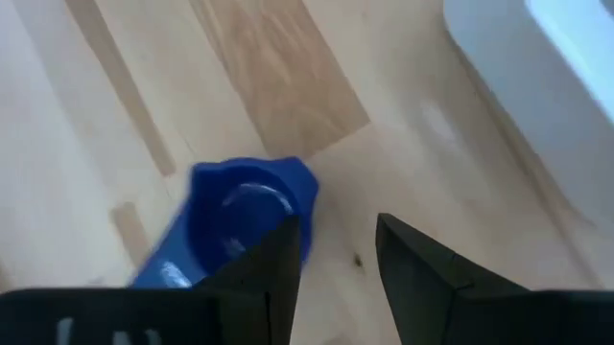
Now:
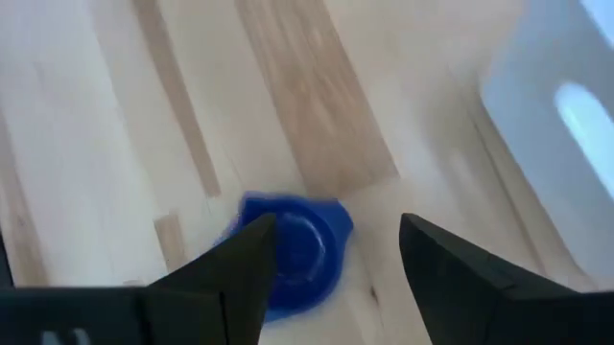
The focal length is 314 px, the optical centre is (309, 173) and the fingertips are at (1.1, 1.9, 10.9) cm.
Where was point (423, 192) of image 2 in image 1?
[399, 138]
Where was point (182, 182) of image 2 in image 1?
[133, 165]
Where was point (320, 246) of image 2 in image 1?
[287, 209]
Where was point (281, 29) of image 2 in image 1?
out of view
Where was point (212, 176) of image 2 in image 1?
[164, 153]
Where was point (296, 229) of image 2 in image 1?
[256, 196]
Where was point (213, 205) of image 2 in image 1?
[169, 184]
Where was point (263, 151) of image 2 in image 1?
[215, 116]
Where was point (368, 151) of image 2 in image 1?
[333, 98]
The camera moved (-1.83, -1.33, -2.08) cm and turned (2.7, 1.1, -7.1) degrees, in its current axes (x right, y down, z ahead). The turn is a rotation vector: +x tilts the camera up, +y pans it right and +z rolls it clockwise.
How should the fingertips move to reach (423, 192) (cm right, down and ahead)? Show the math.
Same point in image 1: (399, 138)
Lens distortion: small
Corrected for the turn = (399, 138) rotated by (-2.7, -1.1, 7.1) degrees = (395, 164)
Parallax in x = 395 - 423 = -28 px
Pixels from centre = 395 - 309 = 86 px
Depth = (focal length * move right - pixels from centre * move ahead) / parallax = (314 * (-1.83) - 86 * (-2.08)) / (-28) = (-574.62 - (-178.88)) / (-28) = -395.74 / (-28) = 14.1 cm
Right of the camera = (x - centre x) * depth / focal length = (423 - 309) * 14.1 / 314 = 5.1 cm
Down from the camera = (y - centre y) * depth / focal length = (192 - 173) * 14.1 / 314 = 0.9 cm
Offset = (right, down, depth) - fingertips = (5.1, 0.9, 14.1) - (1.1, 1.9, 10.9) = (4.0, -1.0, 3.2) cm
Would the fingertips close on that exact spot? no
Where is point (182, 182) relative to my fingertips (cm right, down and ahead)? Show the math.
Same point in image 1: (133, 165)
Lens distortion: small
Corrected for the turn = (133, 165) rotated by (-2.7, -1.1, 7.1) degrees = (127, 157)
Parallax in x = 127 - 182 = -55 px
Pixels from centre = 127 - 309 = -182 px
Depth = (focal length * move right - pixels from centre * move ahead) / parallax = (314 * (-1.83) - (-182) * (-2.08)) / (-55) = (-574.62 - 378.56) / (-55) = -953.18 / (-55) = 17.3 cm
Right of the camera = (x - centre x) * depth / focal length = (182 - 309) * 17.3 / 314 = -7.0 cm
Down from the camera = (y - centre y) * depth / focal length = (182 - 173) * 17.3 / 314 = 0.5 cm
Offset = (right, down, depth) - fingertips = (-7.0, 0.5, 17.3) - (1.1, 1.9, 10.9) = (-8.1, -1.4, 6.4) cm
Would the fingertips close on that exact spot? no
